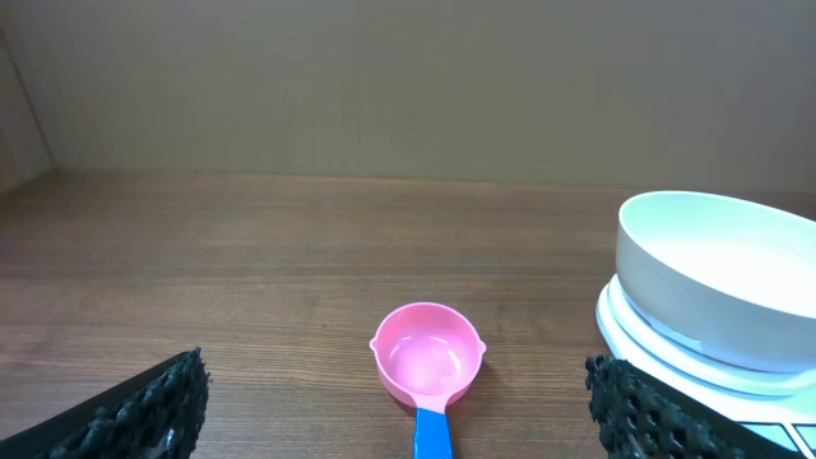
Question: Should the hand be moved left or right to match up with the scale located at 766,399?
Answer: It's right for the scale located at 766,399.

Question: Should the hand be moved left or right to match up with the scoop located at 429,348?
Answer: It's right for the scoop located at 429,348.

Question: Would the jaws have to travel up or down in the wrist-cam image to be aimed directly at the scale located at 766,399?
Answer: Shift down, then it points at the scale located at 766,399.

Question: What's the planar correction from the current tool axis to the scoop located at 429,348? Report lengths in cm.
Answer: The in-plane displacement from the gripper axis to the scoop located at 429,348 amounts to 1.6cm to the right and 15.0cm down.

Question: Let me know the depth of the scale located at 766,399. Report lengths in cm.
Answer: It's 26.7cm away.

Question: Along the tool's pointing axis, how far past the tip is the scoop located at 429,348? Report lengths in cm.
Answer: Something like 17.6cm.

